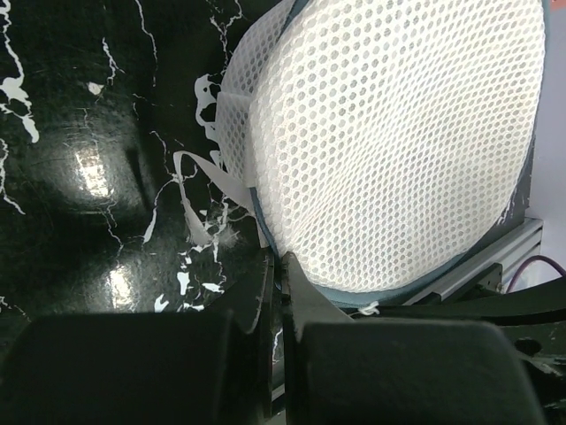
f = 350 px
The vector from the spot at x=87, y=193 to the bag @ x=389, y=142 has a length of 0.142 m.
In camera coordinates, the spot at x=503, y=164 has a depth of 0.182 m.
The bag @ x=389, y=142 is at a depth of 0.150 m.
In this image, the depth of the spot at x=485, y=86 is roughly 0.162 m.
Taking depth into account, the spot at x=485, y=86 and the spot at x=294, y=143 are 0.108 m apart.
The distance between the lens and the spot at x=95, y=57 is 0.158 m.
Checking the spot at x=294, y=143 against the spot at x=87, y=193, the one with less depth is the spot at x=294, y=143.
